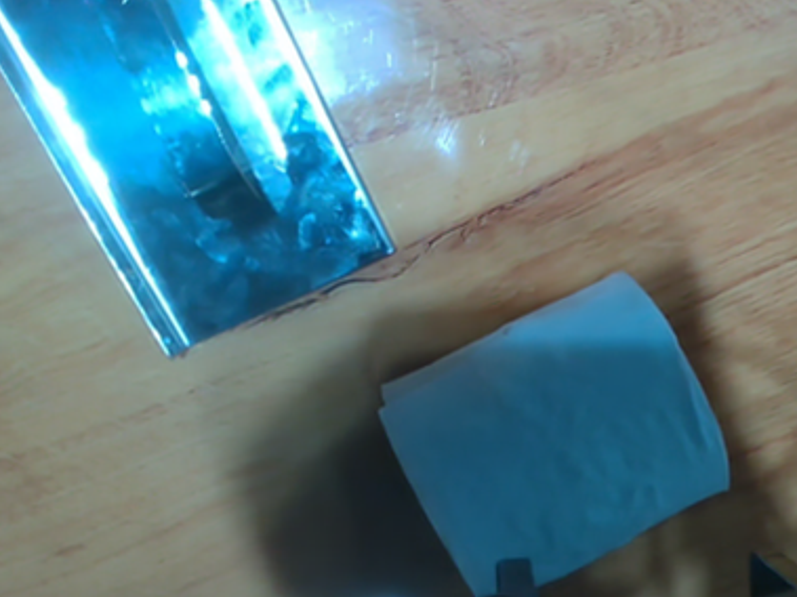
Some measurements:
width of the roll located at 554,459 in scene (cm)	11
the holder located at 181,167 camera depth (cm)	37
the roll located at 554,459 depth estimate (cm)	34
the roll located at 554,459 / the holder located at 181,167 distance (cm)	19
